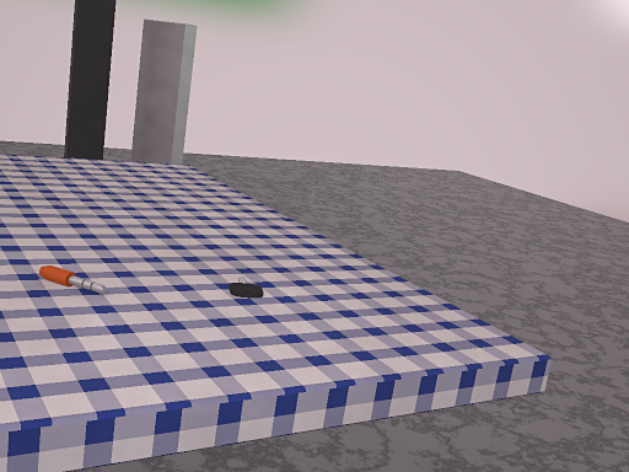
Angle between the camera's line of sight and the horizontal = 14 deg
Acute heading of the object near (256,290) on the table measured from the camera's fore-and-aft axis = 14 deg
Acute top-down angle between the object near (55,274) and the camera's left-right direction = 23 deg
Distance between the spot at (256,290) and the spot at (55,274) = 14.9 centimeters
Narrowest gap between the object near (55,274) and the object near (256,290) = 9.6 centimeters
